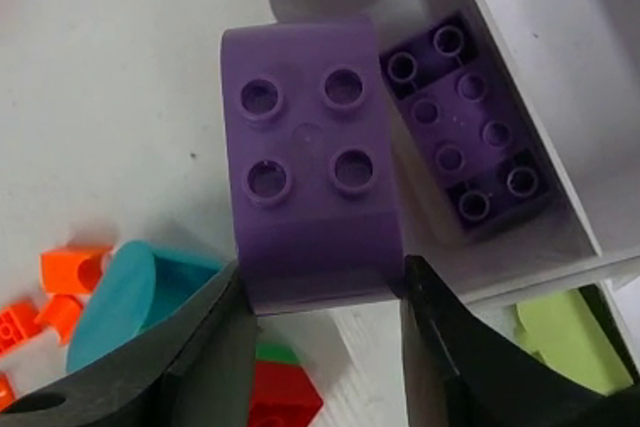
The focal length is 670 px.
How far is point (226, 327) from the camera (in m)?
0.11
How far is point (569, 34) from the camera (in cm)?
21.4
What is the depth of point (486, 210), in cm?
19.2
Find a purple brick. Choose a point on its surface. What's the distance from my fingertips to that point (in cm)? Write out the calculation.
Where the fingertips would meet: pixel (330, 273), depth ~ 14.9 cm
Purple brick: pixel (314, 205), depth ~ 12.7 cm
Ahead = object depth - fingertip depth = 12.7 - 14.9 = -2.2 cm
Right of the fingertips ~ -0.2 cm
Down from the fingertips ~ -1.6 cm
Distance = sqrt(ahead**2 + right**2 + down**2) = sqrt((-2.2)**2 + (-0.2)**2 + (-1.6)**2) = 2.7 cm
